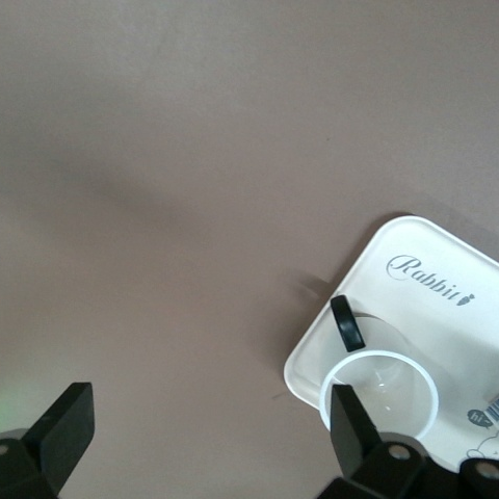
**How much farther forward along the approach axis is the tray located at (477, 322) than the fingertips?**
Something like 22.5 cm.

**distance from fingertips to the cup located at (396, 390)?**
It's 30.1 cm.

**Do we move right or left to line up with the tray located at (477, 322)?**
I'm going with right.

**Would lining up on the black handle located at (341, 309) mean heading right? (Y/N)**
Y

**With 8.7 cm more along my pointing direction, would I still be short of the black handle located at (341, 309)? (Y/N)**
Y

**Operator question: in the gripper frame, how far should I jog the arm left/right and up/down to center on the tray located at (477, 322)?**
It's 24.4 cm right and 2.5 cm down in the gripper's frame.

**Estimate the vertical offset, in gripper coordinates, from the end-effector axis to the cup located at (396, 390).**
The TCP, moving up or down in the gripper's own frame to center on the cup located at (396, 390), needs to go 9.5 cm down.

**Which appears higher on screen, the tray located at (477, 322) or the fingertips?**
The tray located at (477, 322) is higher in the image.

